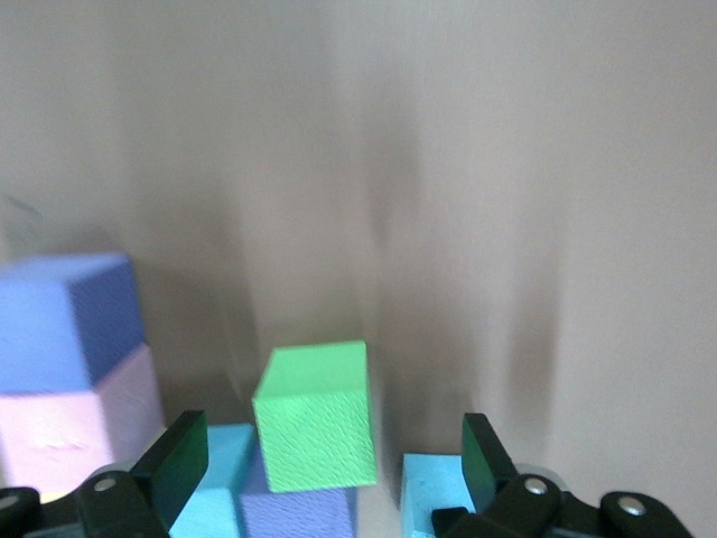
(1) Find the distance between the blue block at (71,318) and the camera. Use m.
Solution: 0.213 meters
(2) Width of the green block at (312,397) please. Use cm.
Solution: 5.9 centimeters
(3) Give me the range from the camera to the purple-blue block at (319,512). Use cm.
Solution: 24.5 centimeters
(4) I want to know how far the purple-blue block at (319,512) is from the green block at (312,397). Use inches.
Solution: 3.0 inches
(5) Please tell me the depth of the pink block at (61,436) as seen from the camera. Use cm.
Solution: 22.8 centimeters
